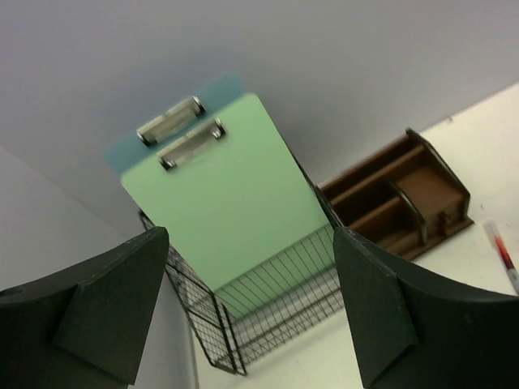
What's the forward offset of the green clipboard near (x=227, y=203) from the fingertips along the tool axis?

19.7 centimeters

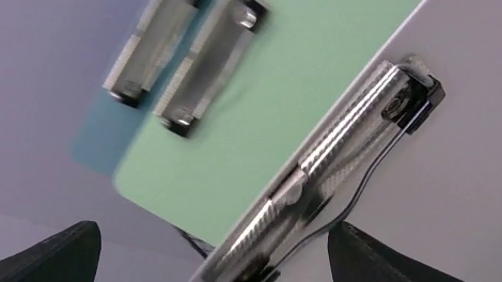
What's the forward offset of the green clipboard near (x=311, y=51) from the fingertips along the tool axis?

14.1 centimeters

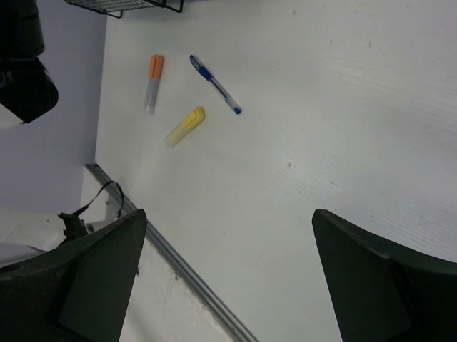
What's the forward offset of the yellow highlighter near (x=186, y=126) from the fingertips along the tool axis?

30.2 centimeters

